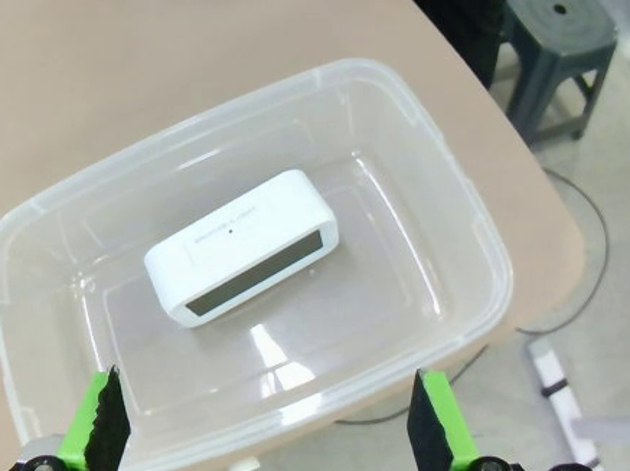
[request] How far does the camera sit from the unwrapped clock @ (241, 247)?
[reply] Close to 0.351 metres.
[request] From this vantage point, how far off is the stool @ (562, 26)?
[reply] Looks like 0.972 metres.
